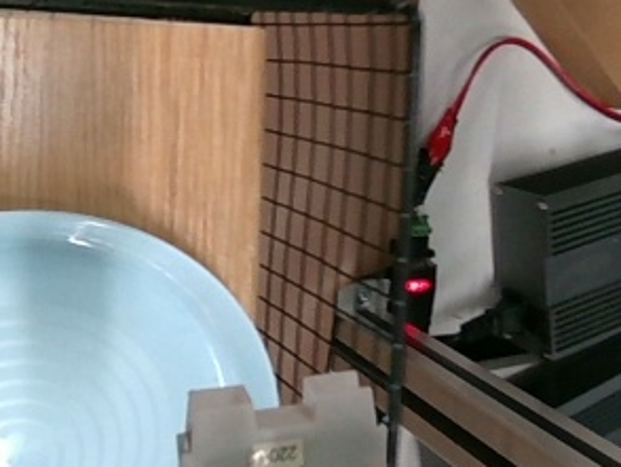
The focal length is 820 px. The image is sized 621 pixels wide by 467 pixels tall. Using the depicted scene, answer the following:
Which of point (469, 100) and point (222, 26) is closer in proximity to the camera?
point (222, 26)

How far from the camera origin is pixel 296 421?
14.8 centimetres

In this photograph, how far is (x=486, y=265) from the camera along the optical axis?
1.915 ft

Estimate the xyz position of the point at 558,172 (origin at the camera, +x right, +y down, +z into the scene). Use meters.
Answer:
(0.174, -0.043, 0.567)

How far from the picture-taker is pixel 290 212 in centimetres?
49.9

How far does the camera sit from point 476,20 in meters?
0.534

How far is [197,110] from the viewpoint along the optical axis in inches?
11.39

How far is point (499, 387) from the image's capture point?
415mm

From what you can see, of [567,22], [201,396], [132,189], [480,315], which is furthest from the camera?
[480,315]

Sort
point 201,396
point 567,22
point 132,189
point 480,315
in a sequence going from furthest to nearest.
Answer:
point 480,315
point 567,22
point 132,189
point 201,396

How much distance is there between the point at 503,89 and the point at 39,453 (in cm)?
39.2

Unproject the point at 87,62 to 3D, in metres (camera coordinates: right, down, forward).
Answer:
(-0.072, -0.056, 0.269)

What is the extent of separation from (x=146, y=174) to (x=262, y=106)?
5.0 centimetres

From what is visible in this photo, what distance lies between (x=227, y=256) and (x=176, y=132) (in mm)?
51

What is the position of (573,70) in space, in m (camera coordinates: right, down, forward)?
(0.184, -0.114, 0.563)

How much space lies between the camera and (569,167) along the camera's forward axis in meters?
0.575

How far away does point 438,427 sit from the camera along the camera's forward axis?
0.421 m

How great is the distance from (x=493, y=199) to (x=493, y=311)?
0.078 m

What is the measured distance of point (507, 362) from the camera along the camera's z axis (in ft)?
1.906

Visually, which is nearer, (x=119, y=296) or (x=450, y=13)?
(x=119, y=296)

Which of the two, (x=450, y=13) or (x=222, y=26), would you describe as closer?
(x=222, y=26)

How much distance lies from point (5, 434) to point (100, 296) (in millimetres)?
57

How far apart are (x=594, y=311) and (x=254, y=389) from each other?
34.0 centimetres
